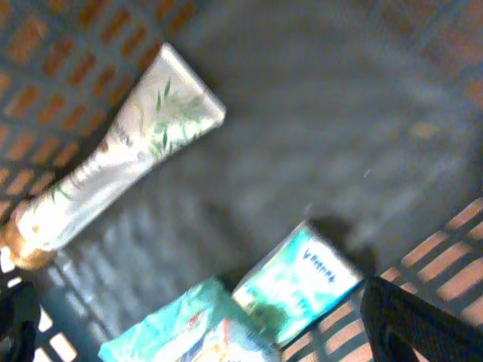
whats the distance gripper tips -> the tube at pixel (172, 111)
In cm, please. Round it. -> 17 cm
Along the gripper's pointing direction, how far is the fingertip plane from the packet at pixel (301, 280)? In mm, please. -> 106 mm
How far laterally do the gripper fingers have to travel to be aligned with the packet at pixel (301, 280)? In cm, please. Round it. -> right by 7 cm
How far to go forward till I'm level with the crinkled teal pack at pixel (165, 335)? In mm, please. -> 101 mm
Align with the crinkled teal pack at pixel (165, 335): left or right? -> left
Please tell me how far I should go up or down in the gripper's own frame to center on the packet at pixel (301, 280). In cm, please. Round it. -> down by 9 cm
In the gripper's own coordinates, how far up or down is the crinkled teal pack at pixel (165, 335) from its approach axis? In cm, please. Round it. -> down by 14 cm
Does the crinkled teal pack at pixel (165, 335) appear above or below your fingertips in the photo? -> below
